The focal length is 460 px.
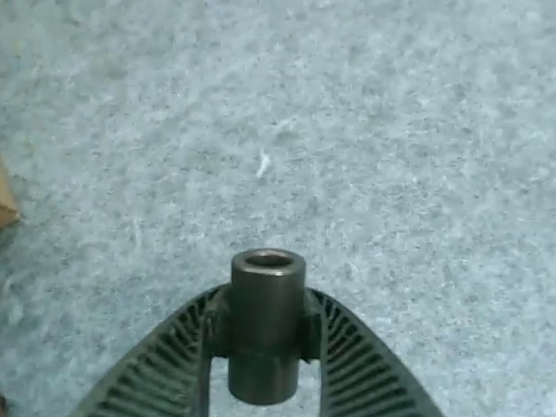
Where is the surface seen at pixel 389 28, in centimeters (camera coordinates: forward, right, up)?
(20.7, 5.0, 8.1)

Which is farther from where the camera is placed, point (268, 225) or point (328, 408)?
point (268, 225)

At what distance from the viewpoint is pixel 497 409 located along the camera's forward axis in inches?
6.24

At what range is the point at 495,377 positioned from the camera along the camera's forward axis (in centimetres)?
16.2

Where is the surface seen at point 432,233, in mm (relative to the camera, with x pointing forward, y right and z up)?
(178, 61, -10)

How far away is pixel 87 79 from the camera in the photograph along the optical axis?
210 millimetres

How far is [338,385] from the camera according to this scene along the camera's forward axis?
0.290 feet

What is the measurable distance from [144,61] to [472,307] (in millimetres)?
174

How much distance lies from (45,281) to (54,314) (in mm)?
14

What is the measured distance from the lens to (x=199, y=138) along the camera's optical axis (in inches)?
7.78

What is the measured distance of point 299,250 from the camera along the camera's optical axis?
0.591ft

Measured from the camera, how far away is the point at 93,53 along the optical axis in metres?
0.214

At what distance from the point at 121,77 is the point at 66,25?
0.135ft

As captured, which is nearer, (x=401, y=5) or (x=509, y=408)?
(x=509, y=408)

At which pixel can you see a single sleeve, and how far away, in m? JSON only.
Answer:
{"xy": [267, 277], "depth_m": 0.106}

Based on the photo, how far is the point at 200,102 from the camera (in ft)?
0.665

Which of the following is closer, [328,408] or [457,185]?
[328,408]

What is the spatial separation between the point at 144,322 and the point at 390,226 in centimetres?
10.3
